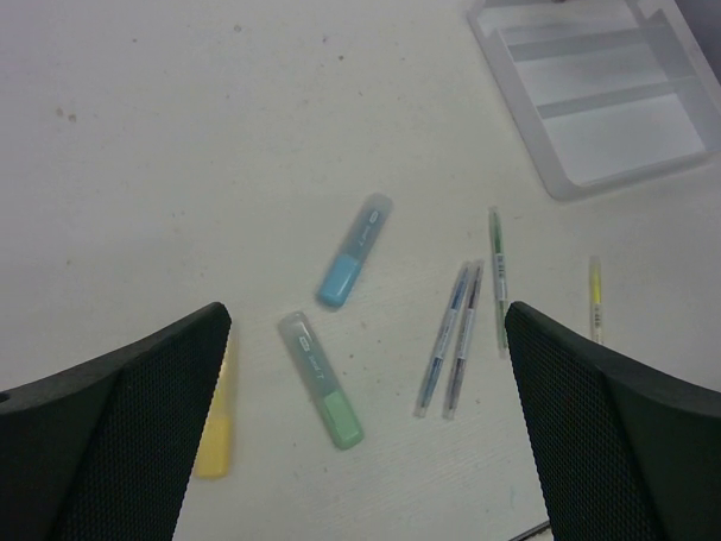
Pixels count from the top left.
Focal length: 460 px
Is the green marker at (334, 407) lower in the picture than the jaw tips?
yes

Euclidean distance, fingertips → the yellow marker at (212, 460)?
approx. 256 mm

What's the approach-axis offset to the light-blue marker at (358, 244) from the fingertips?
approx. 208 mm

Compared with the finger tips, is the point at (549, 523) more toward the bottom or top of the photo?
bottom

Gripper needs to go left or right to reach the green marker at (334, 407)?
left

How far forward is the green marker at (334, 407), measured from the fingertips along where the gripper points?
approx. 78 mm

